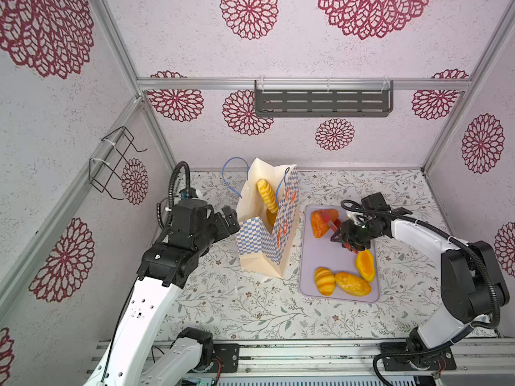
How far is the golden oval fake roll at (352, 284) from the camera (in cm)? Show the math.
Edge pixels: (334, 277), (369, 292)
Real size ≈ 11.7 cm
Size in the image = √((369 - 334)² + (292 - 277)²) = 38 px
Focal length ≈ 270 px
Depth = focal length · real size / size in the image = 270 · 11.7 / 38 = 83.1 cm
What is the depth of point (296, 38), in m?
0.85
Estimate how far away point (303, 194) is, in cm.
115.3
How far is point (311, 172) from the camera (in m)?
1.24
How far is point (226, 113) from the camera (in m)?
1.06
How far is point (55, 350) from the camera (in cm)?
63.9
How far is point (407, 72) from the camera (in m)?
0.94
